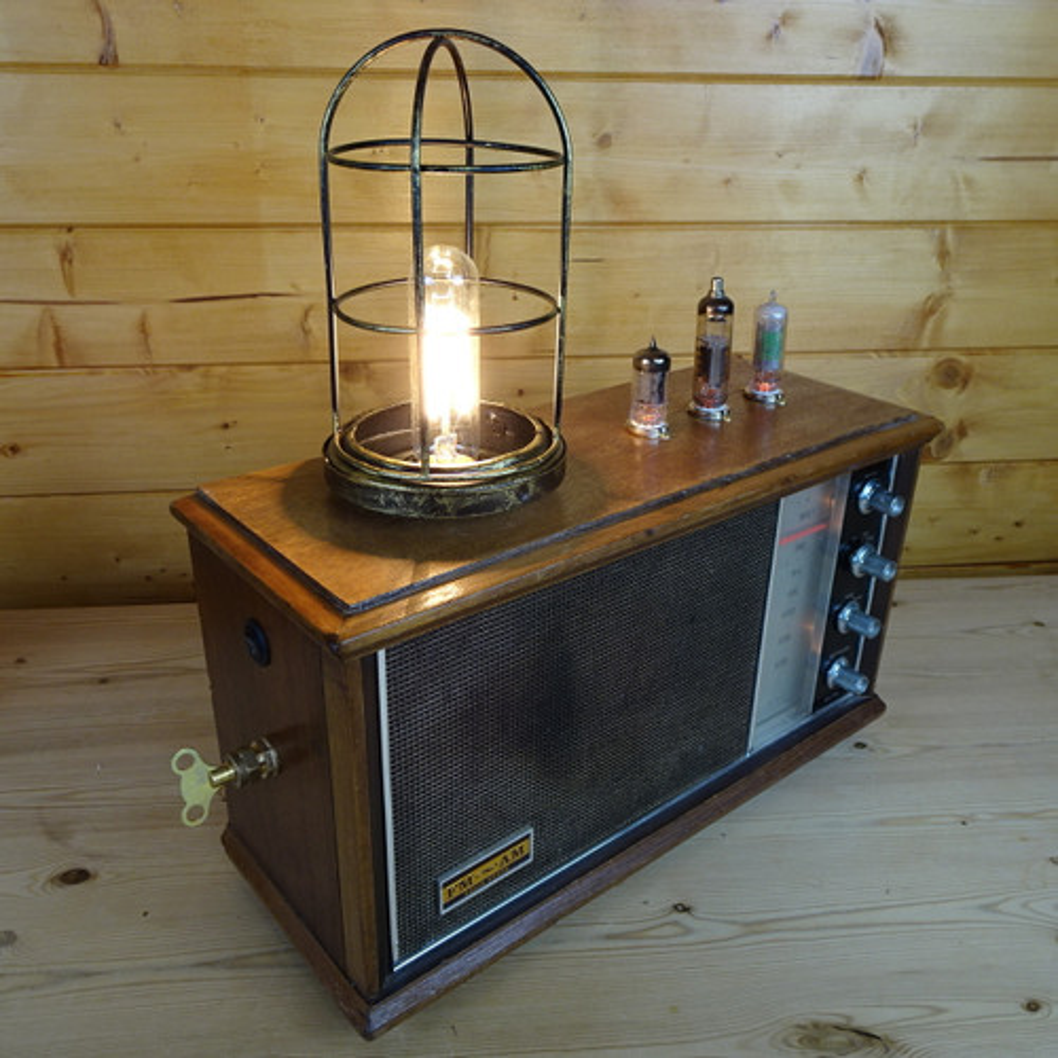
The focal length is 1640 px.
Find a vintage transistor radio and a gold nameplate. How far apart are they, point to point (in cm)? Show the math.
Vintage transistor radio: pixel (536, 673), depth: about 75.6 cm
Gold nameplate: pixel (485, 870), depth: about 77.4 cm
Difference in the image plane: about 9.8 cm
Depth difference = 77.4 - 75.6 = 1.8 cm
Total distance = sqrt(difference in the image plane^2 + depth difference^2) = sqrt(9.8^2 + 1.8^2) = 10.0 cm
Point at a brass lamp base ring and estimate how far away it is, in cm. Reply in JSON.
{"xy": [443, 487], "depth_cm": 75.0}
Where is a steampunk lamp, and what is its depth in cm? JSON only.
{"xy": [443, 293], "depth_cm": 79.4}
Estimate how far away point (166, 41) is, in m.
0.953
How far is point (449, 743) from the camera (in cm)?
73.3
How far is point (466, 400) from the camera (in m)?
0.815
